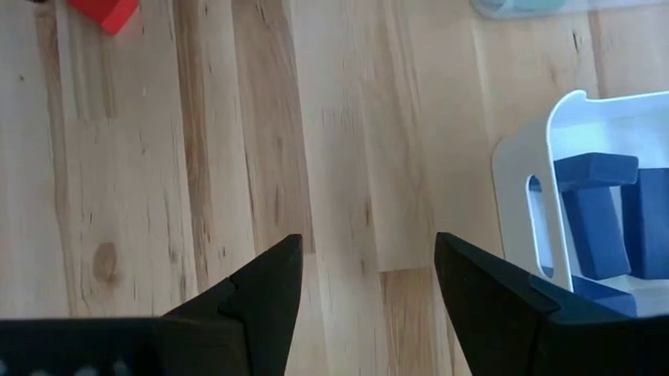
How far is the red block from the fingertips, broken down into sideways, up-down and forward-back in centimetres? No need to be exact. left by 18 centimetres, up by 9 centimetres, forward by 17 centimetres
